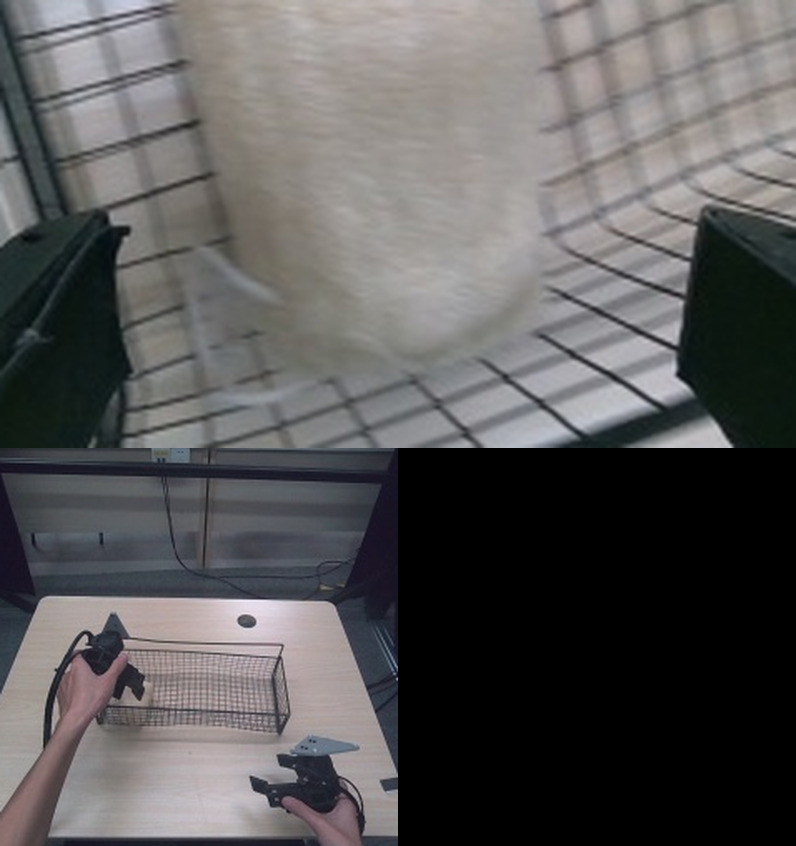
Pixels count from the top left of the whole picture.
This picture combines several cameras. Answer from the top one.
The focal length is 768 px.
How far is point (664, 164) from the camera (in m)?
0.200
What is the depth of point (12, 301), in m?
0.074
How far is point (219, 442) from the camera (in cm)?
18.5
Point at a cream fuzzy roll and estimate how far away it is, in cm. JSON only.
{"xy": [368, 146], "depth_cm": 11.6}
